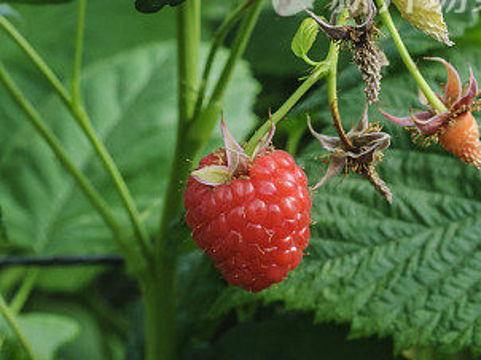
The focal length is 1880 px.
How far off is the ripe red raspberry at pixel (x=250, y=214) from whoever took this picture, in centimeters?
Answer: 27.9 cm.
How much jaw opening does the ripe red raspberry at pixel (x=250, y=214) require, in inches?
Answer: 0.7 in.
